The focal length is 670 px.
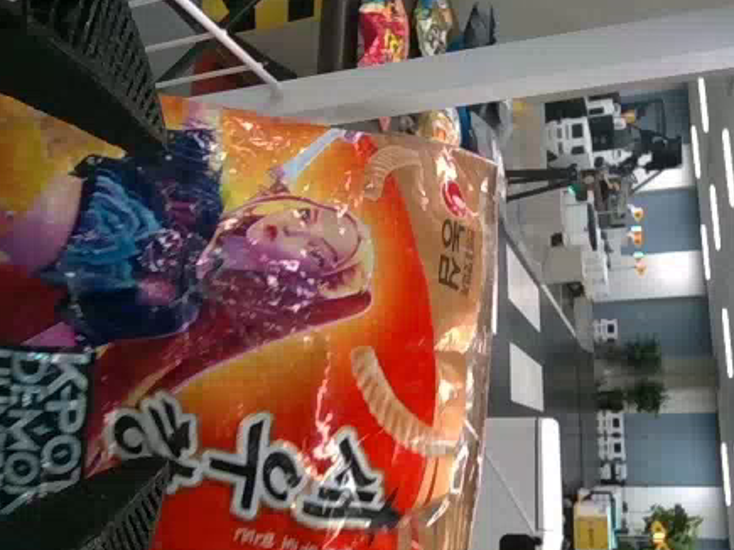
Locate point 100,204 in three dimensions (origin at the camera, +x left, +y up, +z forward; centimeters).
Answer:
(7.8, 2.1, 20.4)

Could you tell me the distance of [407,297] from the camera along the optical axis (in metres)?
0.224

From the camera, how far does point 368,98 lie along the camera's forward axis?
0.260 meters

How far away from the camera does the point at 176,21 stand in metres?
1.924

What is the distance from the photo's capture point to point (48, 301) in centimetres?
19.8

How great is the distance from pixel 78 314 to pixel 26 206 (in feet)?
0.113

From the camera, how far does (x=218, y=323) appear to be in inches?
8.09

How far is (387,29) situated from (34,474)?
1.016m

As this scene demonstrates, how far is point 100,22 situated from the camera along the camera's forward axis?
13.3cm

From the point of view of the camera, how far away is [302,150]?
0.227m

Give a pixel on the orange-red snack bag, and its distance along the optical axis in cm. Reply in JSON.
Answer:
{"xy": [299, 388], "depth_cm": 20.7}

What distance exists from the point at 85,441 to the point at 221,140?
0.100 m

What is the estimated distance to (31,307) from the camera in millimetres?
197

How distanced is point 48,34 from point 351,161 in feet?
0.402

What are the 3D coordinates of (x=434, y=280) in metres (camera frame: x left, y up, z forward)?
(-0.024, -0.002, 0.231)
